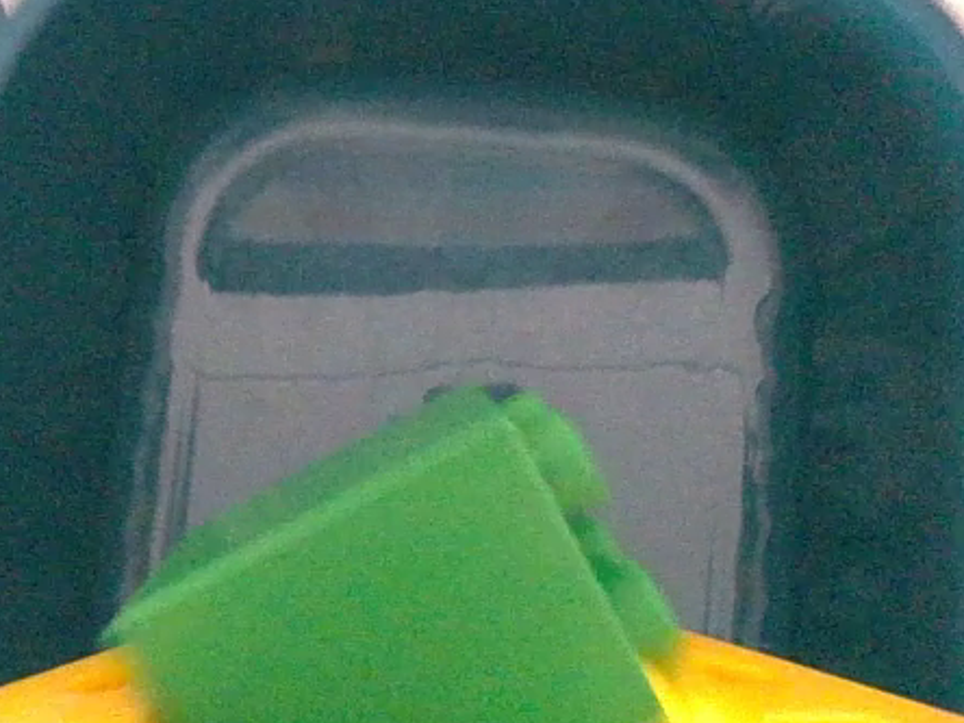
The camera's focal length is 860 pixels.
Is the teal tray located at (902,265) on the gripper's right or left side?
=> Right.
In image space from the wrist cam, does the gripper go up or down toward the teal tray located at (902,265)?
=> Up.
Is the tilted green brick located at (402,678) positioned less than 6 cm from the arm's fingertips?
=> Yes.
